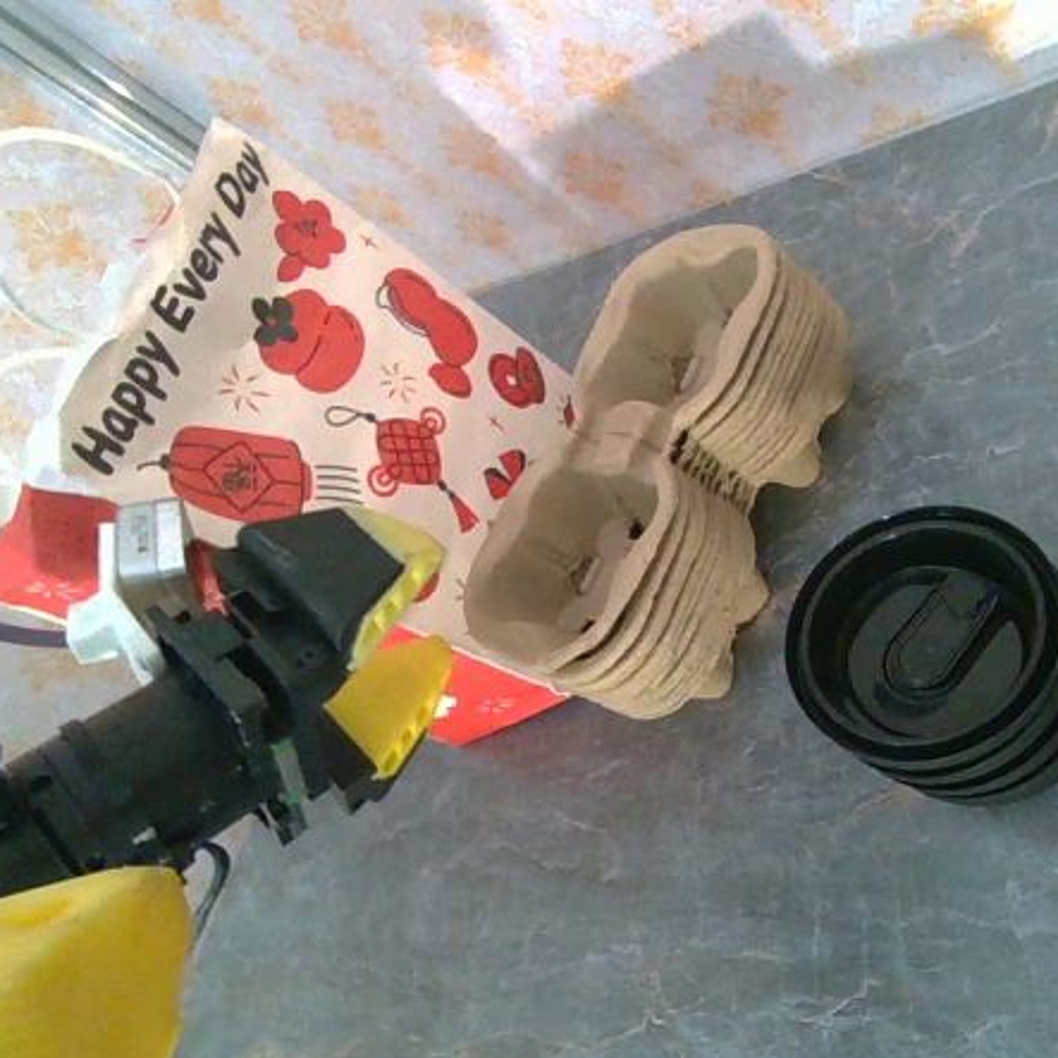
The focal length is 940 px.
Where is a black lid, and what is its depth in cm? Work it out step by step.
Pixel: (946, 653)
Opposite edges: (866, 764), (1038, 550)
Span in the image = √((1038 - 866)² + (764 - 550)²) = 275 px
Real span ≈ 8.5 cm
Distance = focal length × real span / span in the image = 940 × 8.5 / 275 = 29.1 cm
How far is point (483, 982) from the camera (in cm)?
46.6
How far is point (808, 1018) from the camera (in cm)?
34.2
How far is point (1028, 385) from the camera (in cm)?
38.6
